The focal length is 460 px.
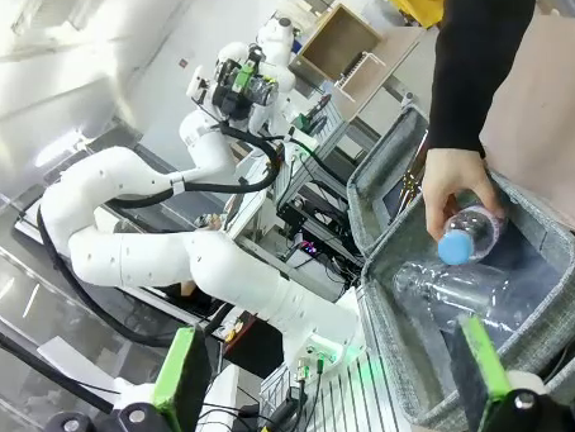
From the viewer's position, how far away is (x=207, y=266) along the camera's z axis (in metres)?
0.887

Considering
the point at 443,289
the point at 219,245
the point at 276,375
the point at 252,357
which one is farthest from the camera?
the point at 252,357

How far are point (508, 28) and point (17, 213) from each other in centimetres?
475.1

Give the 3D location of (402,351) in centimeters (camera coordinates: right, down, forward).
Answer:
(12.4, 14.9, 48.1)

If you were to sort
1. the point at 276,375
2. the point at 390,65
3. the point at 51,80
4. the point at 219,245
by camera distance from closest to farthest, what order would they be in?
the point at 219,245
the point at 276,375
the point at 390,65
the point at 51,80

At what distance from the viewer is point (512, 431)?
8.5cm

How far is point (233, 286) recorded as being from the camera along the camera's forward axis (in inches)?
35.79

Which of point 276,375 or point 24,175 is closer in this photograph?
point 276,375

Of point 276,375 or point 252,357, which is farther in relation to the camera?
point 252,357

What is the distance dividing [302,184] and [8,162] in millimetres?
2775

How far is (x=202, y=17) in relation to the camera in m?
5.040

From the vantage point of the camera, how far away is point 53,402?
320.4cm

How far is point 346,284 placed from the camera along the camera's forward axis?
103.92 inches

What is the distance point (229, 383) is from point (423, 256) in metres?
0.747

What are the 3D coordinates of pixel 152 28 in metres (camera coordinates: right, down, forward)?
(-1.420, -1.932, 4.383)

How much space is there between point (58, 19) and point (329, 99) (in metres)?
1.857

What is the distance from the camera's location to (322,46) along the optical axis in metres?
2.363

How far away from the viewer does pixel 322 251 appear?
100.35 inches

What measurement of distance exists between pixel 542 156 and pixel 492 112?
21.5cm

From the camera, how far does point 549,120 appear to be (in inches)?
22.98

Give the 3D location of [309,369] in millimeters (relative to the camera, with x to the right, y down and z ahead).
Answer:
(46, 337, 977)

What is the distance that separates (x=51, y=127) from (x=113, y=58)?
2.870 ft

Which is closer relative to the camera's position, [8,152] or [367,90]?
[367,90]
